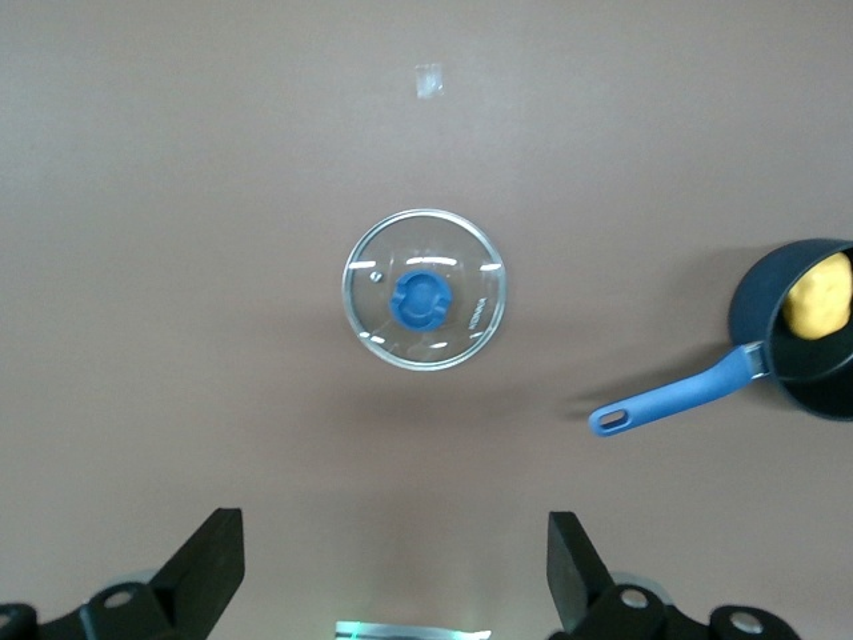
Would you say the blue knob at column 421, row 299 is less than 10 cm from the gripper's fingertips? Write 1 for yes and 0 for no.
0
